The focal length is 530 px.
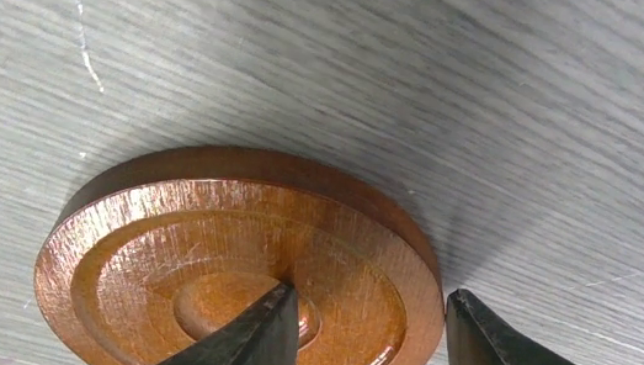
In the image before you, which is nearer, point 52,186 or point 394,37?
point 394,37

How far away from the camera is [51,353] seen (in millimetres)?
182

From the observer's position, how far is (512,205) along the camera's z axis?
0.420 feet

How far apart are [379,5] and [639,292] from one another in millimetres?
117

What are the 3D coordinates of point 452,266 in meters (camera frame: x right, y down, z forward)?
(0.037, 0.024, 0.144)

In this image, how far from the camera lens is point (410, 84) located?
4.28 inches

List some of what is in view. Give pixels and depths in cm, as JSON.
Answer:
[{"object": "wooden coaster", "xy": [174, 250], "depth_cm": 13.4}]

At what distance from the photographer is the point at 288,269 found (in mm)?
137

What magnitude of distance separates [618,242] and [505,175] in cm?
4.2

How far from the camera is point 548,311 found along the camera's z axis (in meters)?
0.155

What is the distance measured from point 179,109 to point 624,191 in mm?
105

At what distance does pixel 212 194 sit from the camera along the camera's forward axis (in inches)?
4.76

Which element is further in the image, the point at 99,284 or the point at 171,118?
the point at 99,284

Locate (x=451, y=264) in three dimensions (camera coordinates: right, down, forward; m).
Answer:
(0.036, 0.023, 0.143)

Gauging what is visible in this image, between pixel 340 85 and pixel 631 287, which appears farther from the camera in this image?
pixel 631 287

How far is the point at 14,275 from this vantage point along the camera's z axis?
15.5 cm

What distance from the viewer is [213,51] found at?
4.22 inches

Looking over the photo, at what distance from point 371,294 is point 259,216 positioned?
3.8 cm
